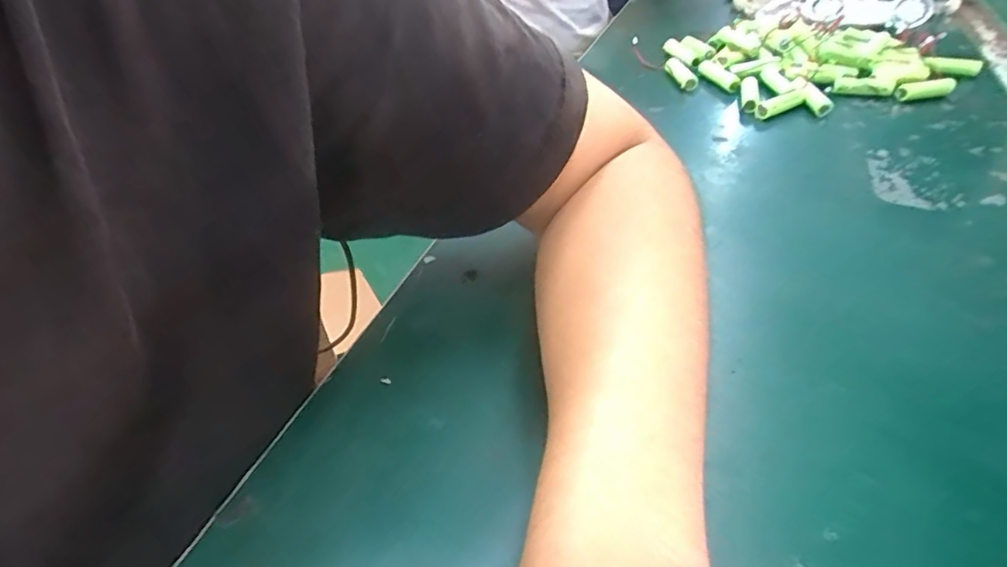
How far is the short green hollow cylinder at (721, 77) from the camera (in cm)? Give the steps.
Edges: (700, 62), (738, 89)
True size ≈ 4.5 cm
Apparent size = √((738 - 700)² + (89 - 62)²) = 47 px
Focal length ≈ 570 px
Distance from the camera = focal length · true size / apparent size = 570 · 4.5 / 47 = 54.6 cm
